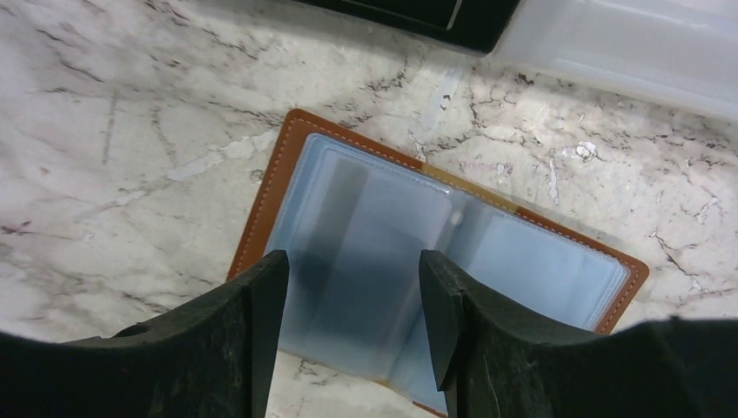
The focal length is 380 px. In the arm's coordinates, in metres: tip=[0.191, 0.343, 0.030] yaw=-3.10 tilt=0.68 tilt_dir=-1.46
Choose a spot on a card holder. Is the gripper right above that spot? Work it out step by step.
Card holder: at (357, 206)
Where the gripper would land: (357, 249)
Gap right in the picture ≈ 0.000 m
Gap up in the picture ≈ 0.018 m
Picture right, in the arm's axes = (cos(yaw), sin(yaw)) = (cos(-3.10), sin(-3.10)) = (-0.999, -0.042)
Picture up, in the arm's axes = (-sin(yaw), cos(yaw)) = (0.042, -0.999)
Move = gap right * picture right + gap up * picture up = 0.000 * (-0.999, -0.042) + 0.018 * (0.042, -0.999) = (0.001, -0.018) m
New position = tip + move = (0.191, 0.343) + (0.001, -0.018) = (0.192, 0.325) m
Distance to move = sqrt(0.001^2 + (-0.018)^2) = 0.018 m
Lined up (within 0.02 m)? 0.018 < 0.02, so yes
